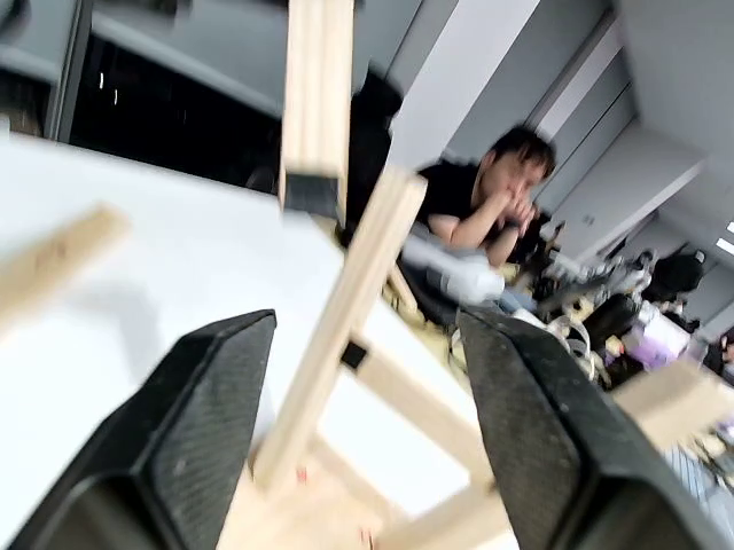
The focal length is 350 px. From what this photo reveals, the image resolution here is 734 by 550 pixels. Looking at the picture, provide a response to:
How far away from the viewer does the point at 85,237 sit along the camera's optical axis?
32.9 centimetres

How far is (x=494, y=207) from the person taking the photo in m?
1.085

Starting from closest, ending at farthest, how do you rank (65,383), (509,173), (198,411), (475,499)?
(198,411) < (475,499) < (65,383) < (509,173)

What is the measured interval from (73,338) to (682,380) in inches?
14.89

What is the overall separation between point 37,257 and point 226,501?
1.124 ft

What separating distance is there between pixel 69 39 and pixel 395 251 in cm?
137.5

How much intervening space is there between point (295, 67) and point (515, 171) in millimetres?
1100

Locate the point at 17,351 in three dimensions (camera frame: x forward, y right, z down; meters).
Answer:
(0.234, -0.238, 0.038)

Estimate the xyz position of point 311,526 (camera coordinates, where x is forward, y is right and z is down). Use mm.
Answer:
(218, -35, 145)

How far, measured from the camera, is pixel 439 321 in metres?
0.634

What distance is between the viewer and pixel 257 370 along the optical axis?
0.291ft

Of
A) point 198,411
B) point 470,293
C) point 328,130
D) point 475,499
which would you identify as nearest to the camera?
point 198,411

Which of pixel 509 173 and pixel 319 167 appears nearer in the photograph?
pixel 319 167

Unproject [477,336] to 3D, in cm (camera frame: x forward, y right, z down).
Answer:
(8.7, 2.8, 1.0)

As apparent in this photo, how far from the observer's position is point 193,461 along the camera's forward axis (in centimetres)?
6.0

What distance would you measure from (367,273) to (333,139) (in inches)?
2.67

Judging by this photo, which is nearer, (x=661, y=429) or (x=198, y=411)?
(x=198, y=411)

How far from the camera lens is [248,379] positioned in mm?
83

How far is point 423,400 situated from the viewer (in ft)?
0.639

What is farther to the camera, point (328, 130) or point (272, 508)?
point (272, 508)

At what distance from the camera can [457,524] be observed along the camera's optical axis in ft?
0.622

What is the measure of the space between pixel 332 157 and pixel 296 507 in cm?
21.0

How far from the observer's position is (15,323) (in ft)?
0.814
